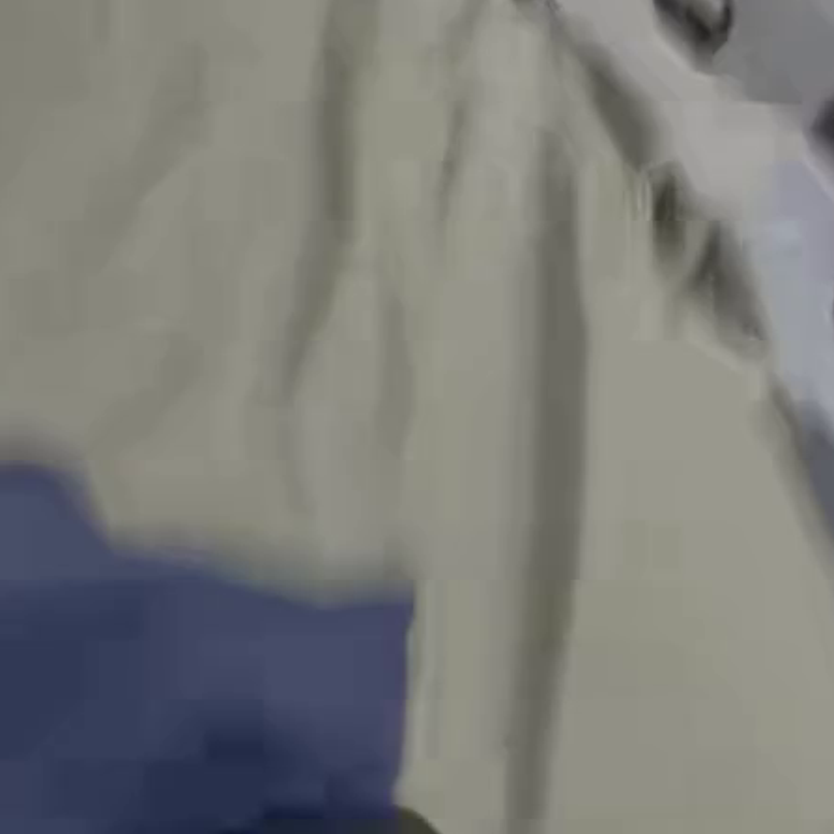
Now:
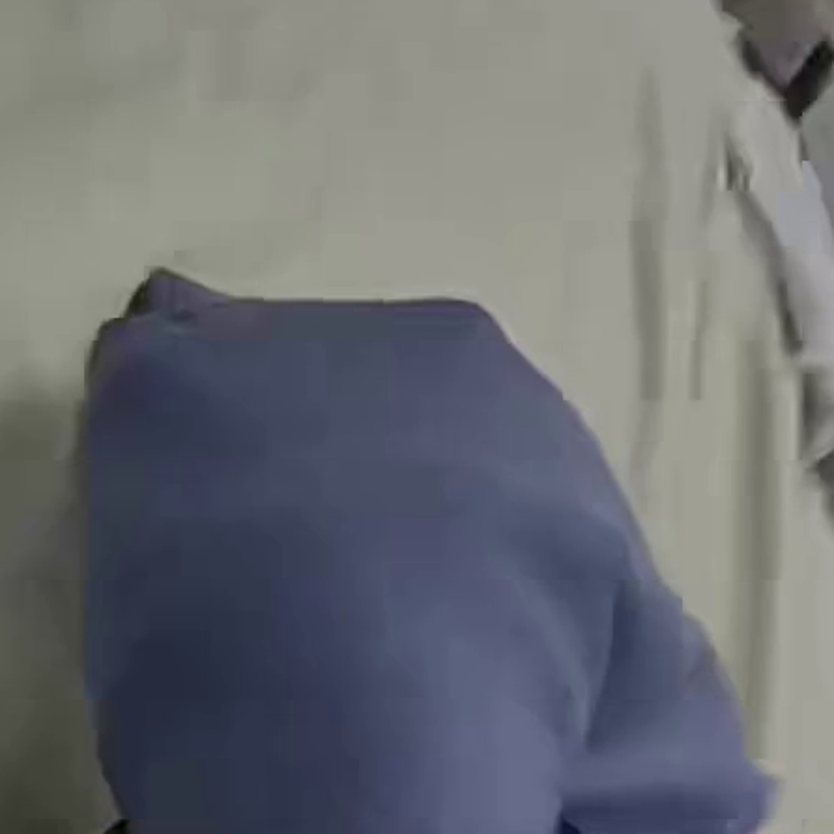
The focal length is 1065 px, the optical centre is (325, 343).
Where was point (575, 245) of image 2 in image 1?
[187, 69]
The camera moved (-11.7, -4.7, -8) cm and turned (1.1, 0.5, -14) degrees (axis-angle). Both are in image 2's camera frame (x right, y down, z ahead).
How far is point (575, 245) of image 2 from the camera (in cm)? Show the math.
Match in image 1: (187, 69)
Lens distortion: small
Without the rotation = (187, 69) rotated by (-1.1, -0.5, 14) degrees = (246, 64)
Disparity in x = 246 - 575 = -329 px
Pixels from centre = 246 - 325 = -79 px
Depth = (focal length * move right - pixels from centre * move ahead) / disparity = (1065 * (-11.7) - (-79) * (-8)) / (-329) = (-12460.5 - 632) / (-329) = -13092.5 / (-329) = 39.8 cm
